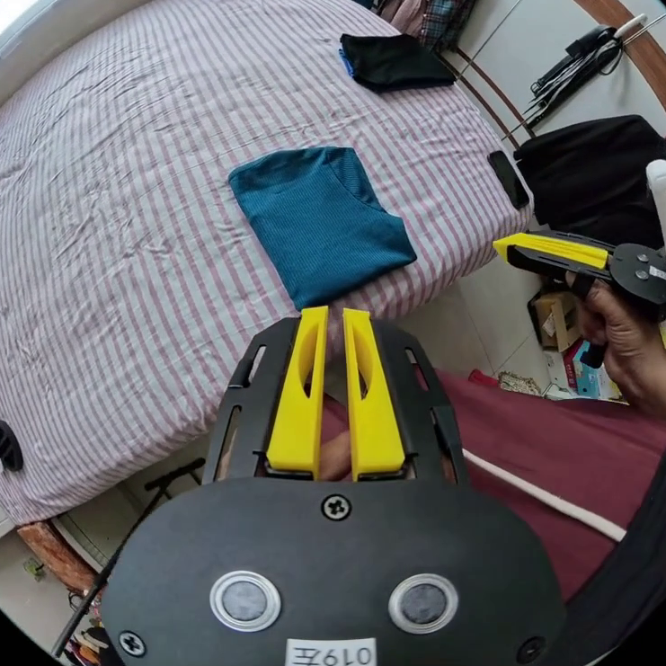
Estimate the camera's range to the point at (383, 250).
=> about 42.4 centimetres
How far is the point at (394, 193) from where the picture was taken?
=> about 45.7 centimetres
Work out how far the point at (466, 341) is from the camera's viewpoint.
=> about 107.8 centimetres
